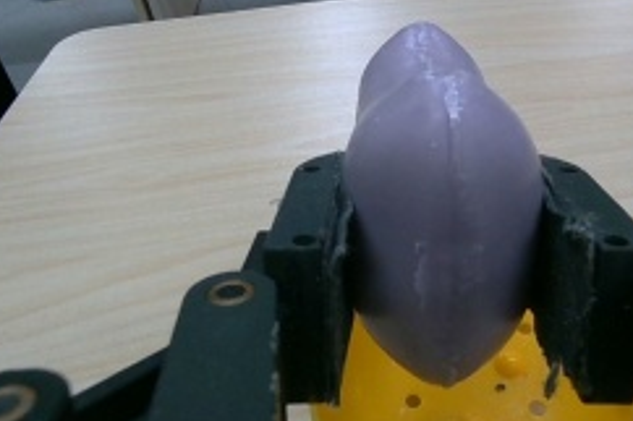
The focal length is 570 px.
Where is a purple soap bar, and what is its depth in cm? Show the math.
Position in the image: (440, 160)
Endpoints: (349, 190), (538, 221)
Span in the image = √((538 - 349)² + (221 - 190)²) = 192 px
Actual span ≈ 2.9 cm
Depth = focal length · actual span / span in the image = 570 · 2.9 / 192 = 8.6 cm
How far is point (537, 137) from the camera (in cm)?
27.2
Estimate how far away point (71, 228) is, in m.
0.238
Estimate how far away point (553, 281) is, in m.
0.084
